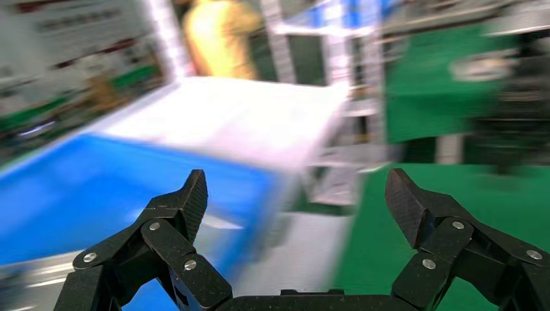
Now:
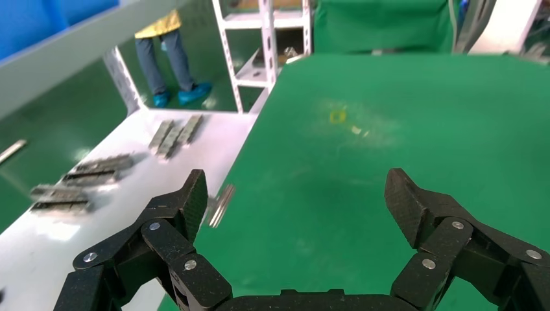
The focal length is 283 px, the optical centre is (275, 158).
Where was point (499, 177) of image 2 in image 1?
out of view
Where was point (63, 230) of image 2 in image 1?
out of view
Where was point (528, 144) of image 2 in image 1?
out of view
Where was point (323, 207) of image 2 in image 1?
out of view
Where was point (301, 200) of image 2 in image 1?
out of view
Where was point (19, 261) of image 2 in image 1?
out of view
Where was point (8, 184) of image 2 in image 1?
hidden
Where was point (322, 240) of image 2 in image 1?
out of view
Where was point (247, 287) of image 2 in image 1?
out of view
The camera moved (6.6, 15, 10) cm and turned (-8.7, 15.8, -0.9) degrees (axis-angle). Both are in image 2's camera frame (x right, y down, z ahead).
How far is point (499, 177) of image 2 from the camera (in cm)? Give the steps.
Same point in image 1: out of view, so can't triangulate
Depth ≈ 41.0 cm
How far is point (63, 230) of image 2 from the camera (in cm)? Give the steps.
Same point in image 1: out of view, so can't triangulate
Depth ≈ 54.9 cm
